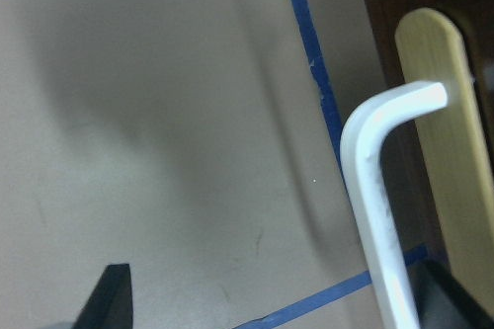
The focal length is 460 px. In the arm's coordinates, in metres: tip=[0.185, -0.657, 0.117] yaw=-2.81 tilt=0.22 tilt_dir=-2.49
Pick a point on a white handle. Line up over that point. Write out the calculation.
White handle: pixel (377, 194)
Going straight down, the gripper lands at: (214, 194)
Error right in the picture ~ 0.040 m
Error up in the picture ~ 0.026 m
Picture right, in the arm's axes = (cos(yaw), sin(yaw)) = (cos(-2.81), sin(-2.81)) = (-0.946, -0.326)
Picture up, in the arm's axes = (-sin(yaw), cos(yaw)) = (0.326, -0.946)
Move = error right * picture right + error up * picture up = 0.040 * (-0.946, -0.326) + 0.026 * (0.326, -0.946) = (-0.029, -0.038) m
New position = tip + move = (0.185, -0.657) + (-0.029, -0.038) = (0.156, -0.695) m
Distance to move = sqrt((-0.029)**2 + (-0.038)**2) = 0.048 m
Lined up before the move (within 0.02 m)? 0.048 >= 0.02, so no
